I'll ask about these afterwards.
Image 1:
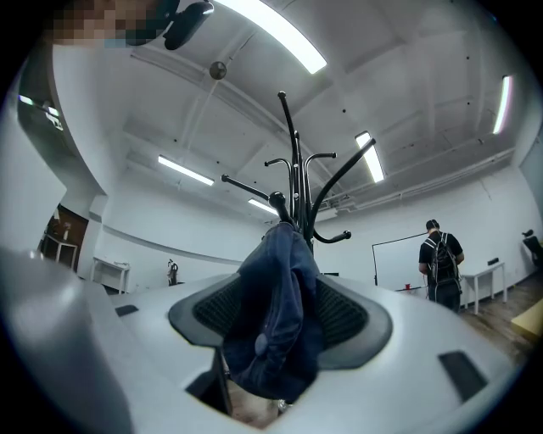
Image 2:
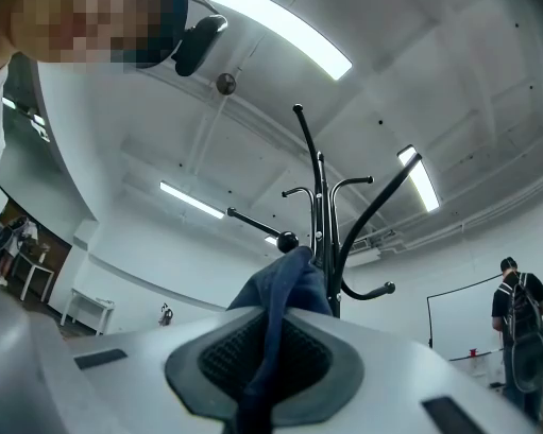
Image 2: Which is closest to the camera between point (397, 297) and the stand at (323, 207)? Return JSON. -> {"result": "stand at (323, 207)"}
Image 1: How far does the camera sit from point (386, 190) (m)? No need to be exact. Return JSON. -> {"result_m": 2.5}
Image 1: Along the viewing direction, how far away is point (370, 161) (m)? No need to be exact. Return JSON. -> {"result_m": 1.6}
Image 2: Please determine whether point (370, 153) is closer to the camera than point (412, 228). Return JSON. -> {"result": true}
